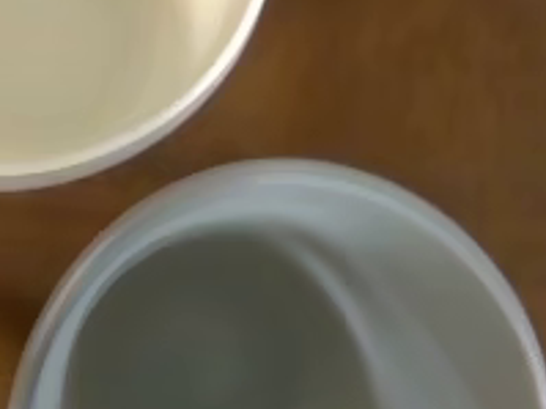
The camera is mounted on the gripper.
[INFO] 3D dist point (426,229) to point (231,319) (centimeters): 8.5
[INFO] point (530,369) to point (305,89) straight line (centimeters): 10.1
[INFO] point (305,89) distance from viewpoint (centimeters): 21.4
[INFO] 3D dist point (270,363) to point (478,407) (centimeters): 7.3
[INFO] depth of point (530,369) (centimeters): 13.2
